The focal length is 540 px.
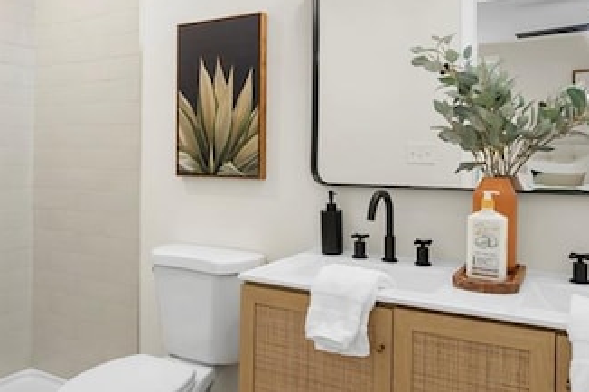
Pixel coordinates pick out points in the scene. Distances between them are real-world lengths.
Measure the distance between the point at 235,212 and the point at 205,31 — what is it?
750mm

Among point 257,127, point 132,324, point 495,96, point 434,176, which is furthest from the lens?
point 132,324

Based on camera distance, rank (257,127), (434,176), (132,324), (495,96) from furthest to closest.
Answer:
(132,324)
(257,127)
(434,176)
(495,96)

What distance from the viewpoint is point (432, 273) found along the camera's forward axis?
165 cm

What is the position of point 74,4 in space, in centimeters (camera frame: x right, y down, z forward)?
(-110, -96, 260)

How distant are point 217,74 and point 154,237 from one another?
79cm

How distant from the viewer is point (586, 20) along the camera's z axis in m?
1.51

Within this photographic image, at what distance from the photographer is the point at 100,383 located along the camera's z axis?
5.73ft

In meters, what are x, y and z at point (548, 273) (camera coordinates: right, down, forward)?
(0.74, 0.22, 1.61)

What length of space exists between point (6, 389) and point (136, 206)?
3.92 feet

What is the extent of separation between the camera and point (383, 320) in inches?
54.5

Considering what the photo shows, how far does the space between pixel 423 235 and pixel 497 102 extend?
522 millimetres

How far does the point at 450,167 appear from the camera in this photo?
173 centimetres

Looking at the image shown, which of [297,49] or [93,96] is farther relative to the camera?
[93,96]

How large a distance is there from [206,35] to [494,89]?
1195 mm

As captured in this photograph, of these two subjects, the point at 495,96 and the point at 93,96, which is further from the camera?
the point at 93,96

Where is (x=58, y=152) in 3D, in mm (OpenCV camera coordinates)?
(-1202, -226, 2705)

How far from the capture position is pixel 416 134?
1.77 metres

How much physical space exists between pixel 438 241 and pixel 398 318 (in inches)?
19.2

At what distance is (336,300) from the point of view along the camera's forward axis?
4.58 ft

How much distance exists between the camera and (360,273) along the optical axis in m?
1.42

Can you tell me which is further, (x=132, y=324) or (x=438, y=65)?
(x=132, y=324)

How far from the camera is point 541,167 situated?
5.24 feet
